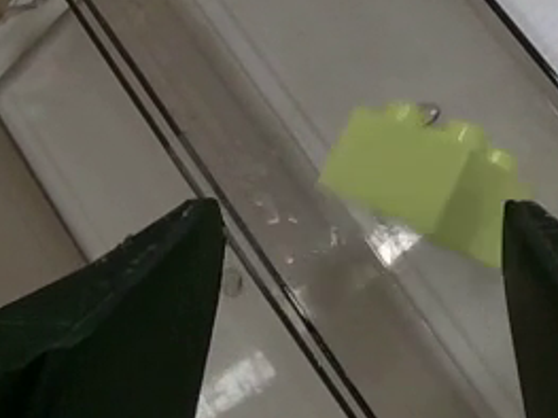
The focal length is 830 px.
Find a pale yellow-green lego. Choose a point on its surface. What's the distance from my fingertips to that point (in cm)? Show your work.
Where the fingertips would meet: at (355, 216), depth ≈ 14.9 cm
Pale yellow-green lego: at (436, 179), depth ≈ 21.2 cm
Forward = object depth - fingertip depth = 21.2 - 14.9 = 6.3 cm
Right of the fingertips ≈ 1.8 cm
Down from the fingertips ≈ -0.3 cm
Straight-line distance = √(forward² + right² + down²) = √(6.3² + 1.8² + (-0.3)²) = 6.6 cm
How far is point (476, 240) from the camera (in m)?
0.220
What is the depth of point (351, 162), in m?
0.221
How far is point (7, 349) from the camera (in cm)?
8.3
